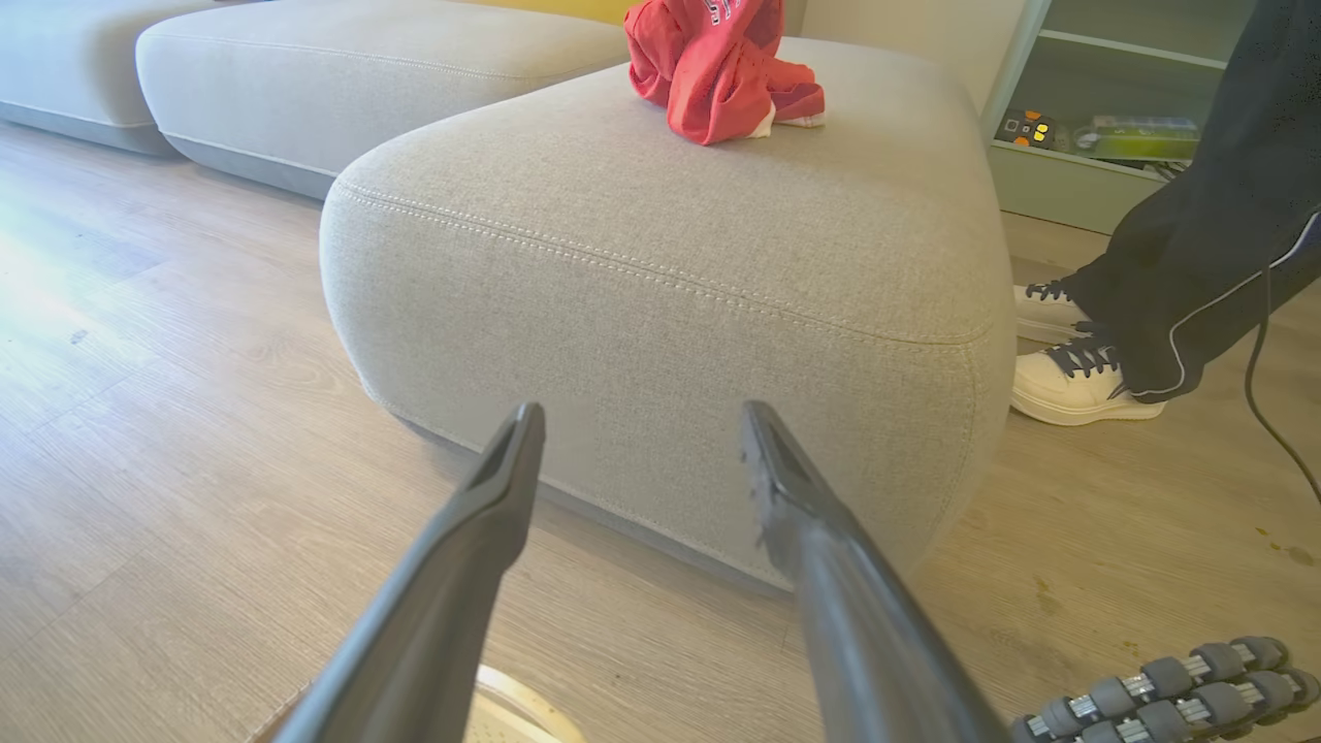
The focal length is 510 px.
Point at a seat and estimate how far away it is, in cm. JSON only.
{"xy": [671, 237], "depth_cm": 31.6}
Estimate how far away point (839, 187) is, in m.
0.352
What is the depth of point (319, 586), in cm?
47.7
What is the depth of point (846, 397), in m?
0.281
